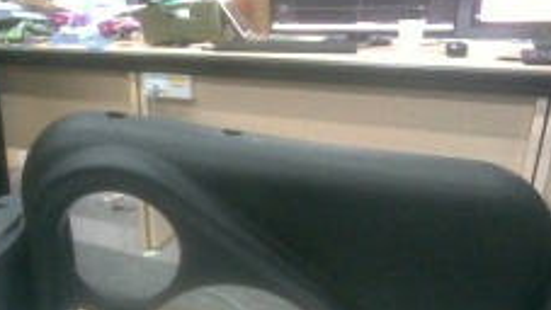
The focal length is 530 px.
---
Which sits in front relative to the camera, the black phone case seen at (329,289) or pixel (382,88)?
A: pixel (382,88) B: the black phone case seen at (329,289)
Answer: B: the black phone case seen at (329,289)
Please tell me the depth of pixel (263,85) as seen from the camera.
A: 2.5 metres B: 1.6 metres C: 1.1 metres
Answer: B: 1.6 metres
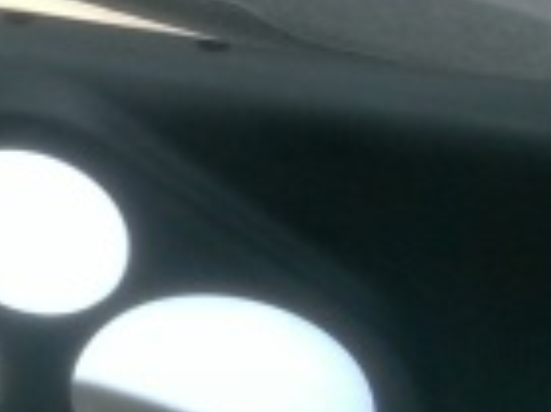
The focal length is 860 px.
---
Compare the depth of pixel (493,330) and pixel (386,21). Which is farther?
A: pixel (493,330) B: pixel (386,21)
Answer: B: pixel (386,21)
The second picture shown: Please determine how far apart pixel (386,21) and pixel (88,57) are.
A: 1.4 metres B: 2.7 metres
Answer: A: 1.4 metres
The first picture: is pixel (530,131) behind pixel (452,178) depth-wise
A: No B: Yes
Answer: B: Yes
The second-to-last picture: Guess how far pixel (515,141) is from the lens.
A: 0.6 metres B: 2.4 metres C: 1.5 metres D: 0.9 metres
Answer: C: 1.5 metres
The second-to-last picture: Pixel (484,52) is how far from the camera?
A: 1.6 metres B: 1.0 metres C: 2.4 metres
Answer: A: 1.6 metres
